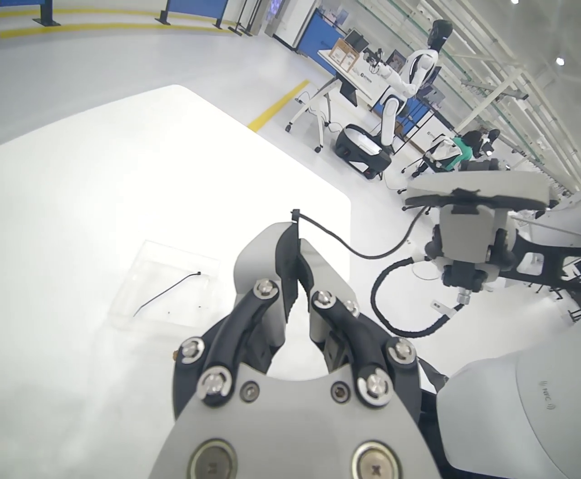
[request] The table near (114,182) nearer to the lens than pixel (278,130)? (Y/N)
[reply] Y
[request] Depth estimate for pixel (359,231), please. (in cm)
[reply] 210.6 cm
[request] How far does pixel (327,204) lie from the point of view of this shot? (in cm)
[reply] 61.8 cm
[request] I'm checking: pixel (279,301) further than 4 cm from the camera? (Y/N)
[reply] Y
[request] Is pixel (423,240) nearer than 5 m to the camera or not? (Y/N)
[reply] Y
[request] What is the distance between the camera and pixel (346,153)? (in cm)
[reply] 271.4 cm
